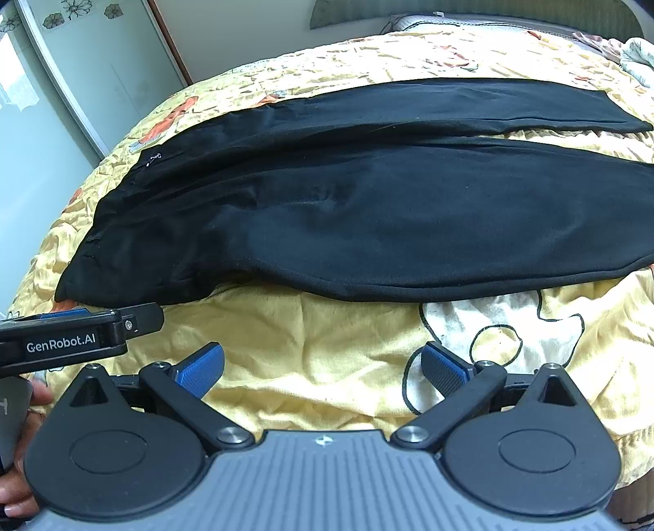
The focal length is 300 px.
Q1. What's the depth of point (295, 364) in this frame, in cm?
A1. 18.3

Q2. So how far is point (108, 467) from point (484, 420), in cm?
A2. 7.6

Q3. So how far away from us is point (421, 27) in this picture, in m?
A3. 0.819

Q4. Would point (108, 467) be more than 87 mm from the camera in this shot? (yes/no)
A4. No.

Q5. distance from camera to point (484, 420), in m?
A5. 0.055

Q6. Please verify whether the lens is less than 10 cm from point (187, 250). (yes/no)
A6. No.

